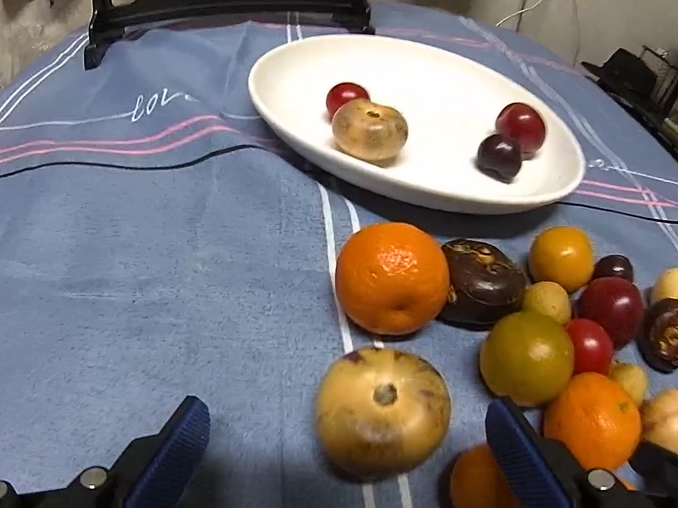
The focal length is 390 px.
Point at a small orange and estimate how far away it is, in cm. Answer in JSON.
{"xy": [484, 492], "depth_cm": 10.2}
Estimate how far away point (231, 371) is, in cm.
14.2
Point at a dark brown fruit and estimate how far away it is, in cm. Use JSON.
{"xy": [481, 282], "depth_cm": 16.1}
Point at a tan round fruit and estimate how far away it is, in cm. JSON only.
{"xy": [382, 414], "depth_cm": 11.2}
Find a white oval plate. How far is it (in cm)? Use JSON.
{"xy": [554, 191], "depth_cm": 20.9}
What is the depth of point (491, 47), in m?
0.452
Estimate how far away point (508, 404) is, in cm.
10.4
